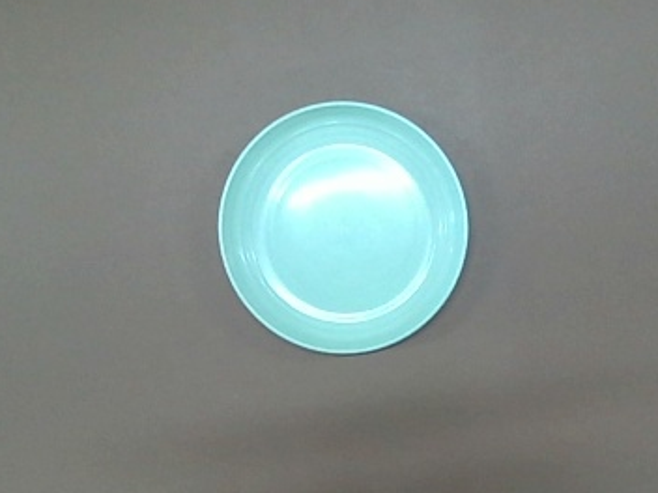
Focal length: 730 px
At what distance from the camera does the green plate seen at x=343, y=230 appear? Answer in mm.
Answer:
approximately 585 millimetres
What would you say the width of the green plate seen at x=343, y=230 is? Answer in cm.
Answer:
approximately 19.6 centimetres
